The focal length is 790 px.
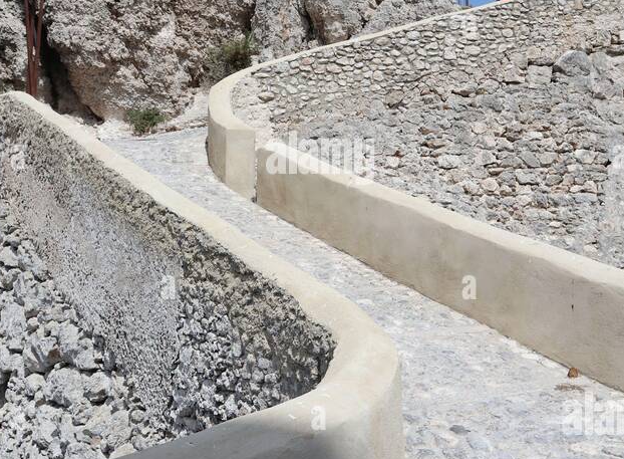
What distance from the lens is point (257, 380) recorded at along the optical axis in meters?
4.71

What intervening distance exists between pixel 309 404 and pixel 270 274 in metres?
1.89

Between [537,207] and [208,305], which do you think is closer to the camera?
[208,305]

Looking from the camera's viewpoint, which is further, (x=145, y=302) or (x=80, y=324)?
(x=80, y=324)

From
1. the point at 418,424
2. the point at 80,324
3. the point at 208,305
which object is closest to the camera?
the point at 418,424

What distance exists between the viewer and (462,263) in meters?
5.77

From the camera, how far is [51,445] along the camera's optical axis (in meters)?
6.83

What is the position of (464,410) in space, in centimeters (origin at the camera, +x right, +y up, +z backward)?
(85, -100, -439)

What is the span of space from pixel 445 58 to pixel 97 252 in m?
6.87

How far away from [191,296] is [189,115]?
338 inches

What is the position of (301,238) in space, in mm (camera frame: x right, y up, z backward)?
(-98, -83, -7390)

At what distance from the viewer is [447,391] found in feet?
15.1

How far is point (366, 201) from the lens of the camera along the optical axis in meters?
6.76

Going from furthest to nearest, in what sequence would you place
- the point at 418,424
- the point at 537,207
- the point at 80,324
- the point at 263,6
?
the point at 263,6
the point at 537,207
the point at 80,324
the point at 418,424

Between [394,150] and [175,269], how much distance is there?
6.23 metres

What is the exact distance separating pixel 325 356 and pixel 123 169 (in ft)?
12.3

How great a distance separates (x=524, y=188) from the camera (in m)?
11.6

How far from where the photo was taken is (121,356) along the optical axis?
6639mm

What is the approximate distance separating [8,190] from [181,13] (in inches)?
212

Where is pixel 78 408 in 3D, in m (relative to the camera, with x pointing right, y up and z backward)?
(-2.00, -1.53, -6.83)

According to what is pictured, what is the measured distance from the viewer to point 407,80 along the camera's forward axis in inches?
467

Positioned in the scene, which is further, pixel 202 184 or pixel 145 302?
pixel 202 184

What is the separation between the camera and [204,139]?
11.1m
